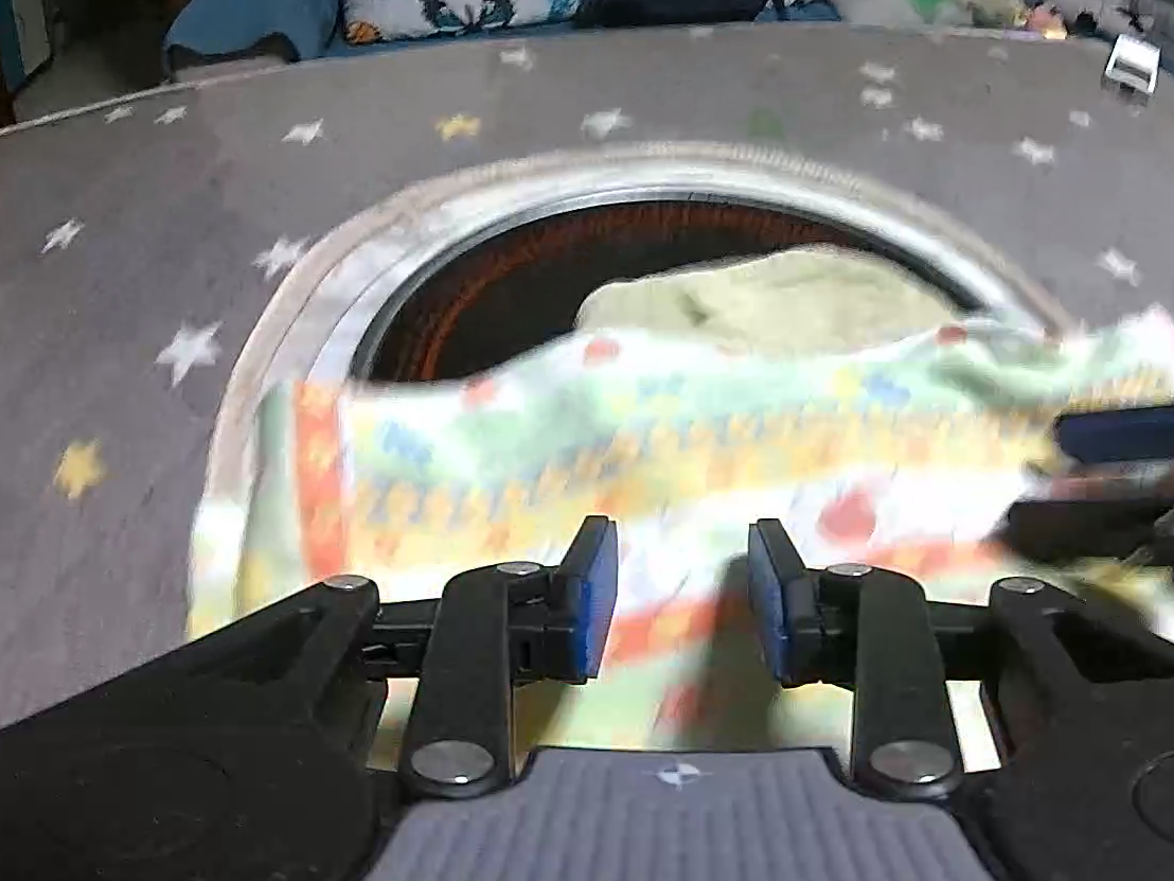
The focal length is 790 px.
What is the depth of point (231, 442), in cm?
20.8
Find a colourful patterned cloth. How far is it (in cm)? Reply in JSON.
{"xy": [893, 457], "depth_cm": 20.7}
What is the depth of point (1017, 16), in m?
1.715
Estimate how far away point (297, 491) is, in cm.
16.2
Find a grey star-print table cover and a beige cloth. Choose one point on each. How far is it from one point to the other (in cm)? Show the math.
Grey star-print table cover: pixel (46, 299), depth ≈ 24.9 cm
Beige cloth: pixel (823, 299), depth ≈ 26.6 cm
Gap in the image plane ≈ 31.4 cm
Depth gap = 26.6 − 24.9 = 1.7 cm
Total distance = √(gap in the image plane² + depth gap²) = √(31.4² + 1.7²) = 31.4 cm
